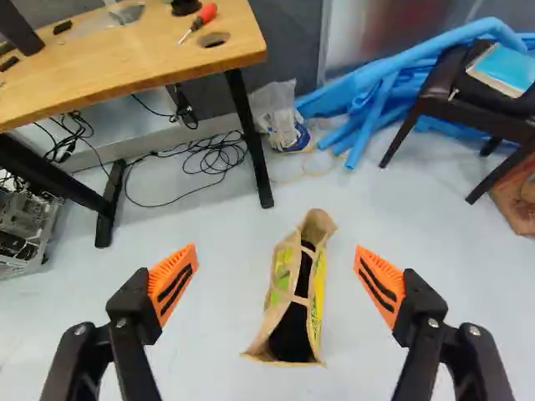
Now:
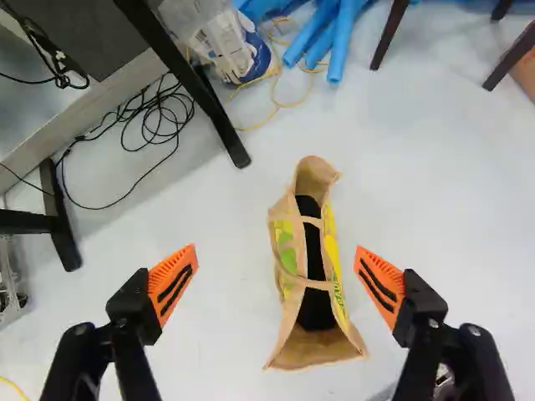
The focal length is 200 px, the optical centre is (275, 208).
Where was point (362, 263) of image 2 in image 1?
on the gripper
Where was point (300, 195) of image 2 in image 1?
[303, 239]
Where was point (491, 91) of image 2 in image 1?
[472, 205]
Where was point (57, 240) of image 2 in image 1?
[100, 220]
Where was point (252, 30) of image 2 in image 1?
[301, 122]
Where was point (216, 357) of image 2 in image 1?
[188, 365]
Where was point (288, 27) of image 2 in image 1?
[326, 126]
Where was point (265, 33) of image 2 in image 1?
[309, 126]
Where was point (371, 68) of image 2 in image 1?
[380, 165]
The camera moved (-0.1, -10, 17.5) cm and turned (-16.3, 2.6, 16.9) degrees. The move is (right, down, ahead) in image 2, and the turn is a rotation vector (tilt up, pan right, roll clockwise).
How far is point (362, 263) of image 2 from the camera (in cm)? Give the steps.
In image 1: it moves with the camera, so can't triangulate
Depth by eye ≈ 16.7 cm
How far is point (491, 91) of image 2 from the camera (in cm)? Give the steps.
In image 1: (472, 205)
Lens distortion: too large to triangulate
Depth by eye ≈ 72.6 cm
